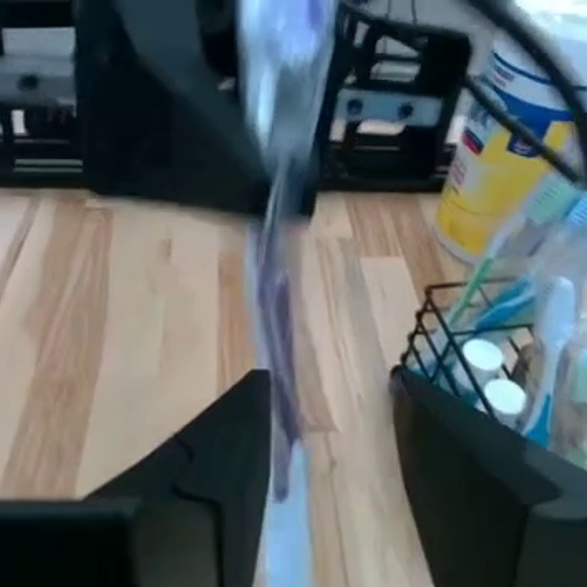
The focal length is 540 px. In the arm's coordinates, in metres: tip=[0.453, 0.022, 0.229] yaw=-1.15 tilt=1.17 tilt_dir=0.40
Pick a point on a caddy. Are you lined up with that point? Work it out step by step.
Caddy: at (481, 357)
Where the gripper would land if lowered straight down: below the image
Offset right in the image ≈ 0.110 m
Offset up in the image ≈ 0.130 m
Image right, in the arm's axes = (cos(yaw), sin(yaw)) = (cos(-1.15), sin(-1.15)) = (0.408, -0.913)
Image up, in the arm's axes = (-sin(yaw), cos(yaw)) = (0.913, 0.408)
Move = offset right × image right + offset up × image up = 0.110 × (0.408, -0.913) + 0.130 × (0.913, 0.408) = (0.164, -0.047) m
New position = tip + move = (0.453, 0.022) + (0.164, -0.047) = (0.617, -0.025) m
Distance to move = √(0.164² + (-0.047)²) = 0.171 m
Lined up (within 0.02 m)? 0.171 ≥ 0.02, so no
